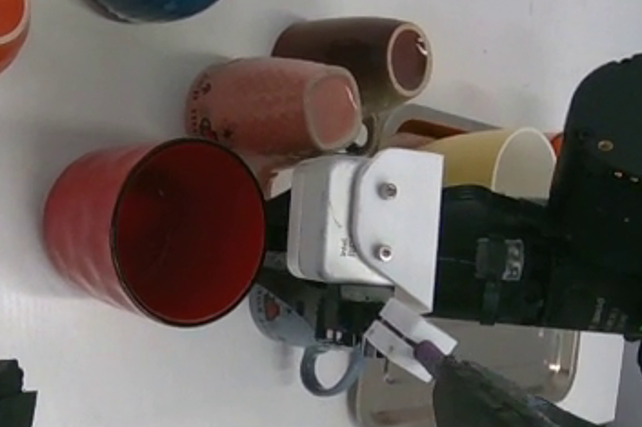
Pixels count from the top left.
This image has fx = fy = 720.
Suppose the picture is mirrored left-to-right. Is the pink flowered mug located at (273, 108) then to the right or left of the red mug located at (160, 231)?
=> left
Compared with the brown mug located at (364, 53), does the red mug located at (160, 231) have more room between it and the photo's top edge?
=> yes
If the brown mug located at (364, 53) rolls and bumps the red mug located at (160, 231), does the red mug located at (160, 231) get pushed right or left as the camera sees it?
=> left
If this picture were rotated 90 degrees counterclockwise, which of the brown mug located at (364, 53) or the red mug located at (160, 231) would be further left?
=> the brown mug
